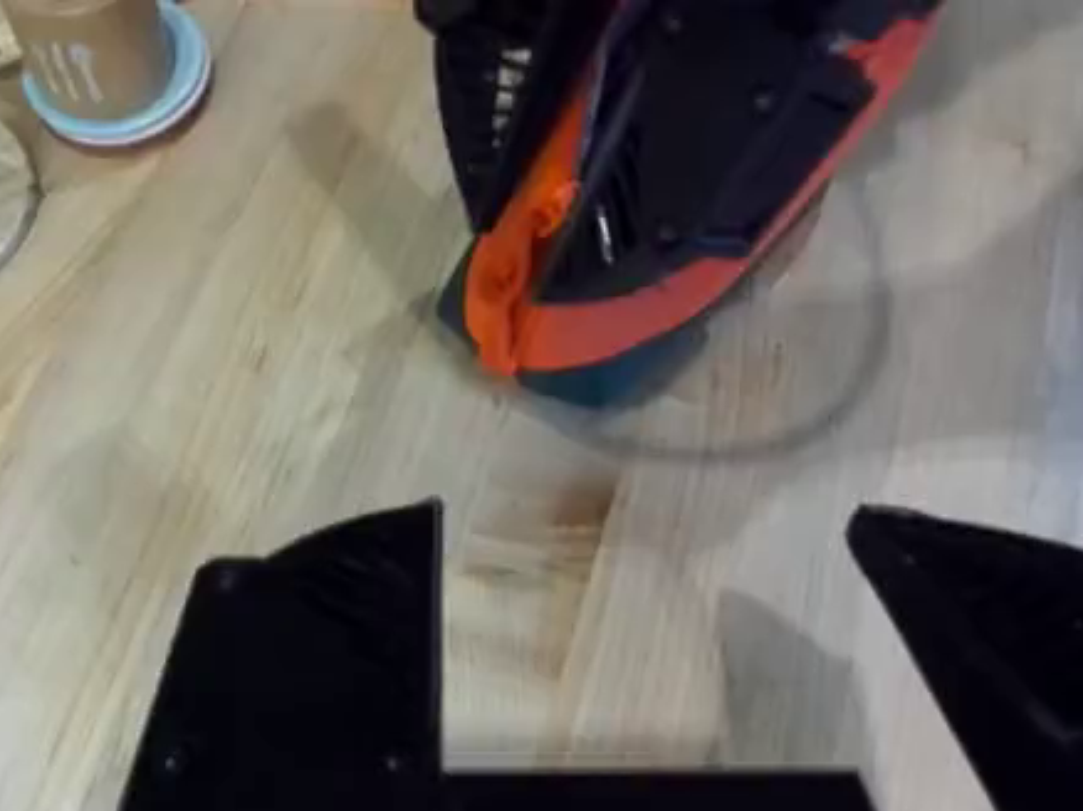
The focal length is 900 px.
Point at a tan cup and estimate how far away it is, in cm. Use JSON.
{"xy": [97, 53], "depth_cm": 35.2}
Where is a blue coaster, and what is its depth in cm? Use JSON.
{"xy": [124, 132], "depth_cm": 37.9}
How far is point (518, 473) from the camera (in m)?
0.333
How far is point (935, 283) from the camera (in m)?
0.353
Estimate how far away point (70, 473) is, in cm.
34.1
